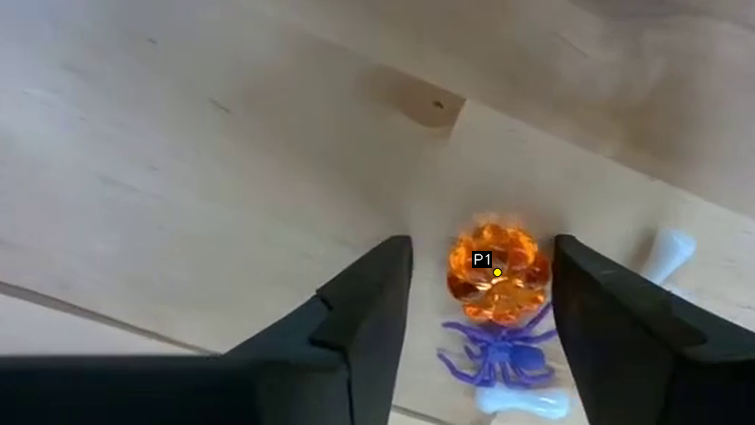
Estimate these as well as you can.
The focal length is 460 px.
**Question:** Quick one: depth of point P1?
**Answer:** 10.7 centimetres

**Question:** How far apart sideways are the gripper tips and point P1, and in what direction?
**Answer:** 0.2 centimetres right

